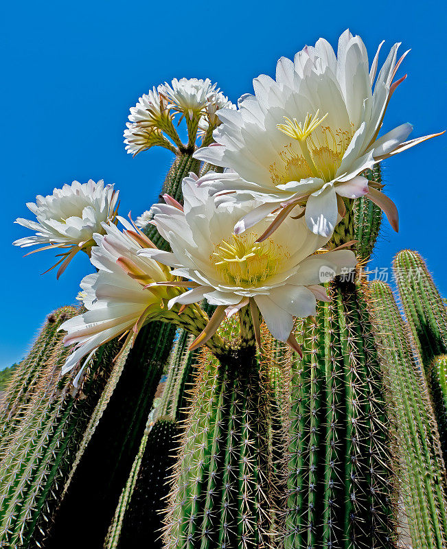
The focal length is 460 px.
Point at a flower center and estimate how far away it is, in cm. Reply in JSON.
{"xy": [310, 150], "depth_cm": 34.9}
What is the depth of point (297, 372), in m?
0.397
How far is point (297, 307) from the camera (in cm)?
28.9
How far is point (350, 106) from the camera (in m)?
0.323
